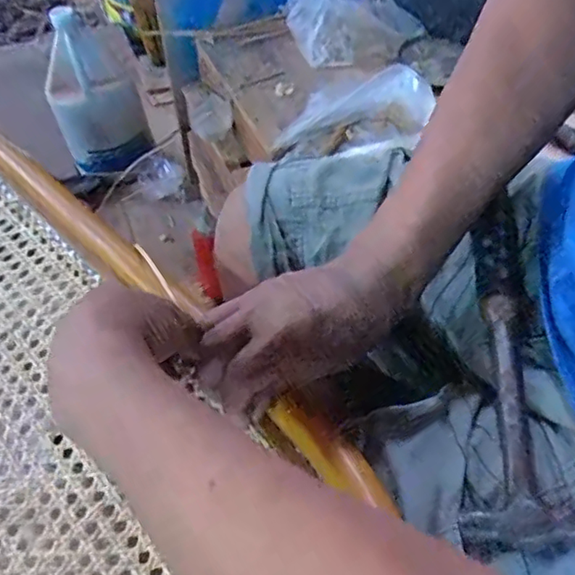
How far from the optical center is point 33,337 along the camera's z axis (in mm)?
416

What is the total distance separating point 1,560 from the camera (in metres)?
0.328

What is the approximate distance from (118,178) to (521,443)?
90.5 centimetres

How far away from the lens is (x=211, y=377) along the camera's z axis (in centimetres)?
32.7

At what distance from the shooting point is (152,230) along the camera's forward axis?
3.303 feet

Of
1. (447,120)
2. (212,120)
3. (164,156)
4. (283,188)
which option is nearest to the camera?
(447,120)

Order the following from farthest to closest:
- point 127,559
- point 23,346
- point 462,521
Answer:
point 23,346
point 127,559
point 462,521

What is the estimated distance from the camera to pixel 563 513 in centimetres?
26.7

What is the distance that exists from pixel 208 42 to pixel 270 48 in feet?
0.282

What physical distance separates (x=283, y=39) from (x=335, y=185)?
47.9 cm

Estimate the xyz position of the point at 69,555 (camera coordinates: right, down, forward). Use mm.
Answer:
(-124, 153, 320)

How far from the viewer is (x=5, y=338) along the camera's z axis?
42.0cm

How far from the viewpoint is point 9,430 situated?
14.90 inches

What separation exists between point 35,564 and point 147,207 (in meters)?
0.775

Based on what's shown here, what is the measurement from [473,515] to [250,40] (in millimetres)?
737

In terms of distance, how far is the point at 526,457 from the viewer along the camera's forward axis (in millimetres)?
292

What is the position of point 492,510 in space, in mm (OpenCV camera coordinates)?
(99, 109, 275)

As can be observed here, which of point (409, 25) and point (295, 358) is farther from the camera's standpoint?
point (409, 25)

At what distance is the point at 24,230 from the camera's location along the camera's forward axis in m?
0.477

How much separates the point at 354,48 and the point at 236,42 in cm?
16.5

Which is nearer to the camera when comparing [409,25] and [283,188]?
[283,188]

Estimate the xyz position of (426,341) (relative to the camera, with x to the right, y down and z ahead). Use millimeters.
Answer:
(95, 38, 395)

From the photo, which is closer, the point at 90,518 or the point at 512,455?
the point at 512,455
